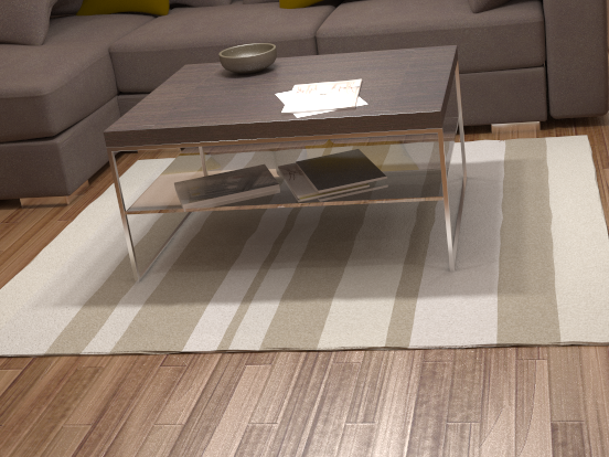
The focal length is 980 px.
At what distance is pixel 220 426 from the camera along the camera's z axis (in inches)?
102

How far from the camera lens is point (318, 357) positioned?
284cm

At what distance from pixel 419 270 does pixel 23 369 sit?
1.27 meters

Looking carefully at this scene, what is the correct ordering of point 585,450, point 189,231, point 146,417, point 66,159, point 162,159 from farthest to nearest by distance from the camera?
1. point 162,159
2. point 66,159
3. point 189,231
4. point 146,417
5. point 585,450

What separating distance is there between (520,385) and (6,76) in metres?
2.69

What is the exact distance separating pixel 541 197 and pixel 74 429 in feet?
6.27

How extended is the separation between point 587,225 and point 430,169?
59 cm

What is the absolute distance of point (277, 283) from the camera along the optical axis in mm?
3295

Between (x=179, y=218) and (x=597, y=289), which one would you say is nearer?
(x=597, y=289)

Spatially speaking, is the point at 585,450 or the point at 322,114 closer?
the point at 585,450

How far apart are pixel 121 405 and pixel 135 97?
7.42 feet

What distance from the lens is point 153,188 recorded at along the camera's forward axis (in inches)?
139

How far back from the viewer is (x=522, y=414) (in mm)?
2442

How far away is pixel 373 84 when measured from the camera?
336 cm

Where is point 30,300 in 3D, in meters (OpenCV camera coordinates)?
(-0.93, 0.24, 3.44)

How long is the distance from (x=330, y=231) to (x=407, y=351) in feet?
3.02

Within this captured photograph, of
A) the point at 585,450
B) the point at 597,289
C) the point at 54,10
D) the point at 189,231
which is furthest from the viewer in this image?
the point at 54,10

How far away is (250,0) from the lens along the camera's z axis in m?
5.13

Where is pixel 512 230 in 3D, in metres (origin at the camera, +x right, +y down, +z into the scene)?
(0.74, 0.01, 3.43)

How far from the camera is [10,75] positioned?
13.9 ft

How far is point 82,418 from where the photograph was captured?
2.72m

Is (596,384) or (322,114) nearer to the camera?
(596,384)

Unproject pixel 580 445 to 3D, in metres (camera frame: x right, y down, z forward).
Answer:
(0.65, 0.51, 2.30)
